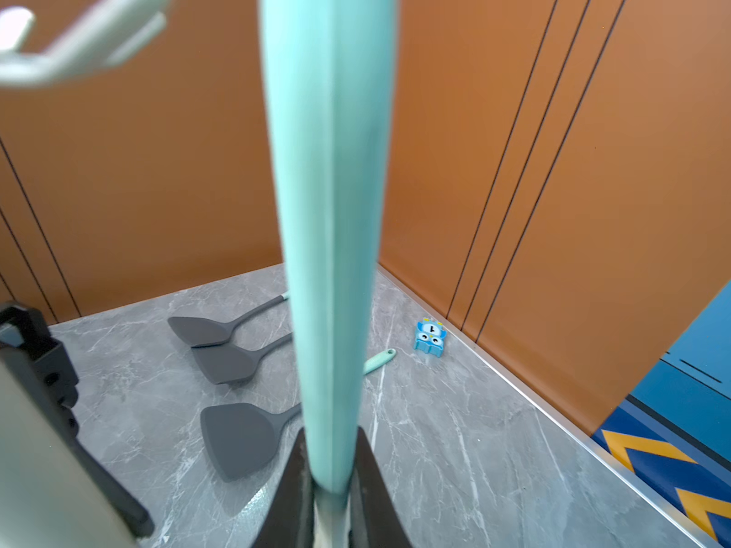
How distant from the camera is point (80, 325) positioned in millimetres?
479

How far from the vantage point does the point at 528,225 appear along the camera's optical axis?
19.80 inches

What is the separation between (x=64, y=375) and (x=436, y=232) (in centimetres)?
59.5

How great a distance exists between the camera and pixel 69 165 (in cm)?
43.1

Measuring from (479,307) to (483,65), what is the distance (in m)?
0.379

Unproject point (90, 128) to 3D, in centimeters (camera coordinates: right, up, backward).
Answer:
(-42.9, 21.1, -42.8)

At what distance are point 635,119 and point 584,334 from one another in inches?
10.43

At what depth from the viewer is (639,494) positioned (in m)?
0.434

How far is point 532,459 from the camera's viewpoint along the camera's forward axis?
0.441 metres

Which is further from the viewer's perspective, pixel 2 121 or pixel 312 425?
pixel 2 121

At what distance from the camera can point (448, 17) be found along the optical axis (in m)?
0.514

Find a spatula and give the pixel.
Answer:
(330, 237)

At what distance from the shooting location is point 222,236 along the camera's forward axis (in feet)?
2.111

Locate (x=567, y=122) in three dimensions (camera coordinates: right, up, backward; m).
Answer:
(0.261, 0.185, -0.432)

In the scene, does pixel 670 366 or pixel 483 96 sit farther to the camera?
pixel 483 96

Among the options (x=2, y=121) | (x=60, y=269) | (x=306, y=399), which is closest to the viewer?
(x=306, y=399)

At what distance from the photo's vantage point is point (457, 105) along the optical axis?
0.540 meters

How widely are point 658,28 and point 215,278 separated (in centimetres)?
77.0
